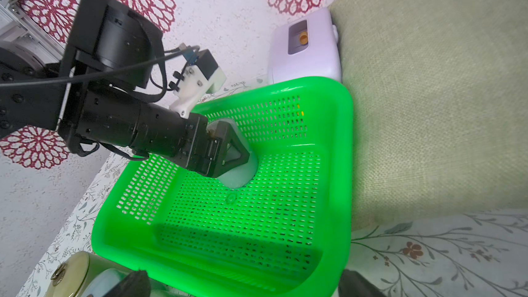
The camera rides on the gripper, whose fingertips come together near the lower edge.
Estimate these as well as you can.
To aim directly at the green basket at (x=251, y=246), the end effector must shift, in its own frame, down.
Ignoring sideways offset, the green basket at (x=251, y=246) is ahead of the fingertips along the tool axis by 0.15 meters.
